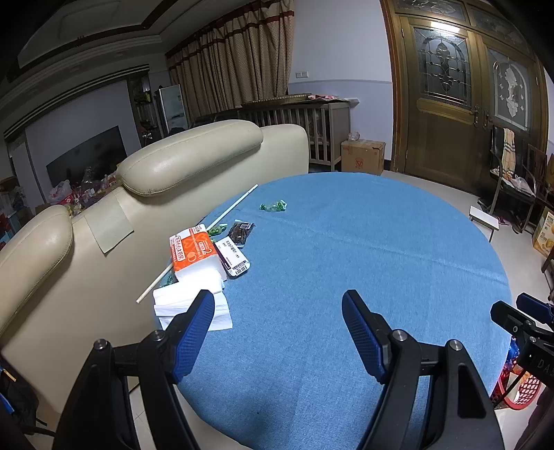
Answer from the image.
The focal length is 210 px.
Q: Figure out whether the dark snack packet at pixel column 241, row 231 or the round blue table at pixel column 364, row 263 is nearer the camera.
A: round blue table
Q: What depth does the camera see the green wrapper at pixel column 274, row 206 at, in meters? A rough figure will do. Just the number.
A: 0.59
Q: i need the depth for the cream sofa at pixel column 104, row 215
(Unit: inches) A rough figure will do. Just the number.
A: 15
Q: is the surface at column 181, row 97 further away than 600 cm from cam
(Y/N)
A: N
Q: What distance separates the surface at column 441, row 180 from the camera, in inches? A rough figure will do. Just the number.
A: 77
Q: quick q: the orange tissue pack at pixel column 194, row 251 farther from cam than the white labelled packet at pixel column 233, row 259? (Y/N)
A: N
